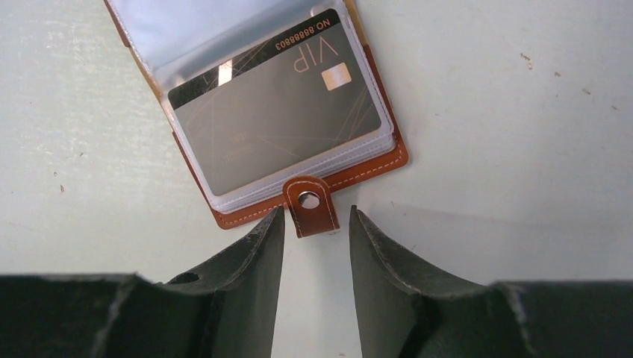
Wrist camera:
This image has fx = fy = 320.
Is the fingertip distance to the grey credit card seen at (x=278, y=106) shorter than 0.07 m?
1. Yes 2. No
1.

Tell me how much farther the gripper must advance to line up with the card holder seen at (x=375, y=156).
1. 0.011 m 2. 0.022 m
2.

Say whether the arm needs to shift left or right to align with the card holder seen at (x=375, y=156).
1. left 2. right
2.

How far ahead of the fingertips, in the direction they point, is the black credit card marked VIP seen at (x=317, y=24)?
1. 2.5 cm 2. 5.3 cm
2.

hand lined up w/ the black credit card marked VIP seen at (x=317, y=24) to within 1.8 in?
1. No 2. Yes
1.

